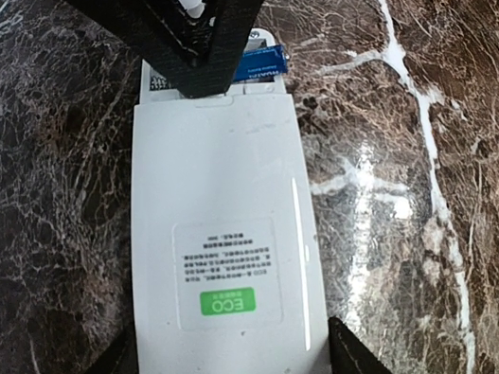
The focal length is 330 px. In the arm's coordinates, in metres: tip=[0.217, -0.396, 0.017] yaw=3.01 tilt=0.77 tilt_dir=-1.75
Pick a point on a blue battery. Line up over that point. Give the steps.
Blue battery: pixel (267, 62)
Spot straight below the gripper: (236, 337)
Error right in the picture ≈ 0.013 m
Error up in the picture ≈ 0.088 m
Picture right, in the arm's axes = (cos(yaw), sin(yaw)) = (cos(3.01), sin(3.01)) = (-0.991, 0.131)
Picture up, in the arm's axes = (-sin(yaw), cos(yaw)) = (-0.131, -0.991)
Move = error right · picture right + error up · picture up = 0.013 · (-0.991, 0.131) + 0.088 · (-0.131, -0.991) = (-0.024, -0.086) m
New position = tip + move = (0.217, -0.396) + (-0.024, -0.086) = (0.193, -0.482) m
Distance to move = √((-0.024)² + (-0.086)²) = 0.089 m
Lined up already (within 0.02 m)? 0.089 ≥ 0.02, so no
